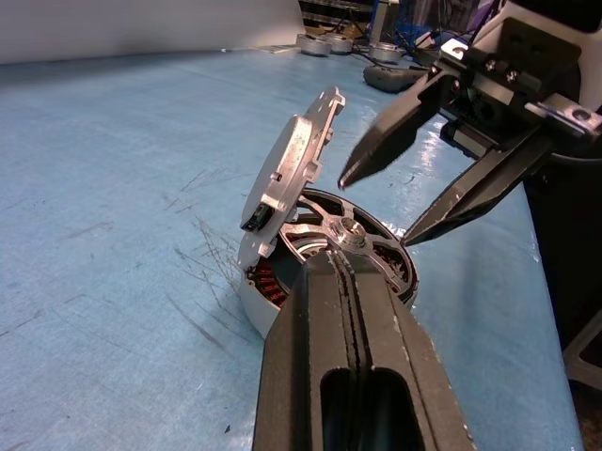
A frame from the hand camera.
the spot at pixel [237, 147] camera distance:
15.1 inches
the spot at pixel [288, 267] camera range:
5.9 inches
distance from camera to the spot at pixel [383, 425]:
2.5 inches
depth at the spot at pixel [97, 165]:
12.2 inches
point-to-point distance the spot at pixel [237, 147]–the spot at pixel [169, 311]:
9.0 inches
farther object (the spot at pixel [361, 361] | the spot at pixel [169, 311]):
the spot at pixel [169, 311]
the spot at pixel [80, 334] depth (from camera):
6.8 inches
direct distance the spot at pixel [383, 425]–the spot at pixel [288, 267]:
3.6 inches
